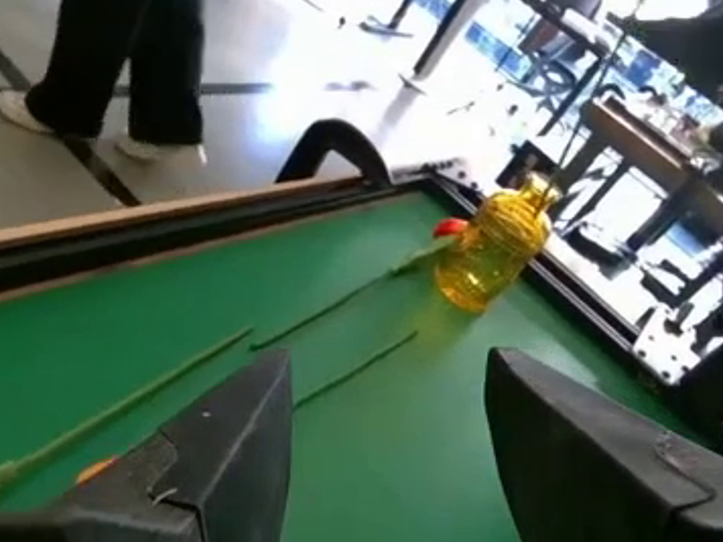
The range from the camera to the point at (667, 333) is 0.76 m.
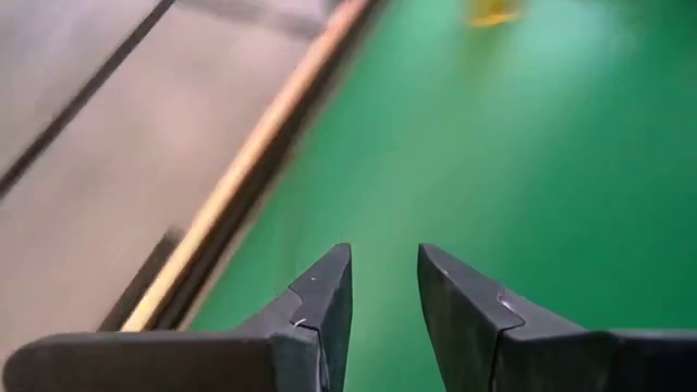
The range from the camera to the point at (247, 96) is 1.48 m.
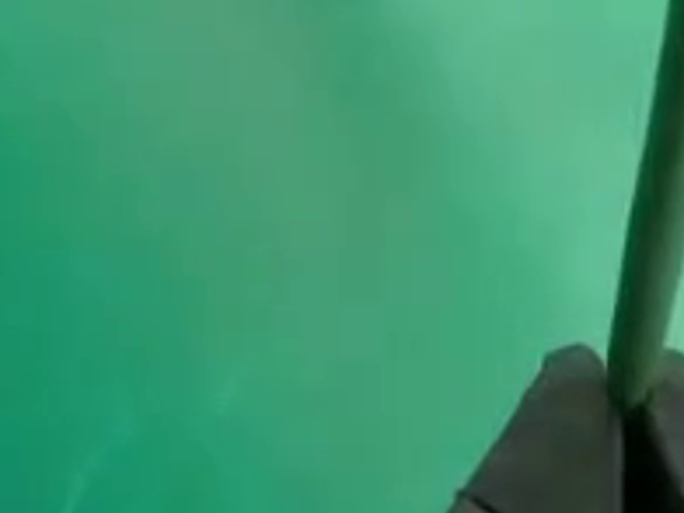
The range from the camera to the point at (95, 109) is 0.42 m.
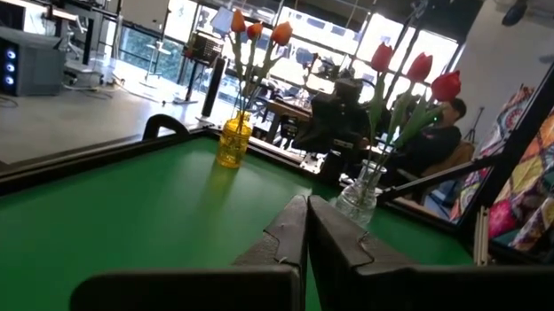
The range from the camera to the point at (219, 24) is 4.53 m.
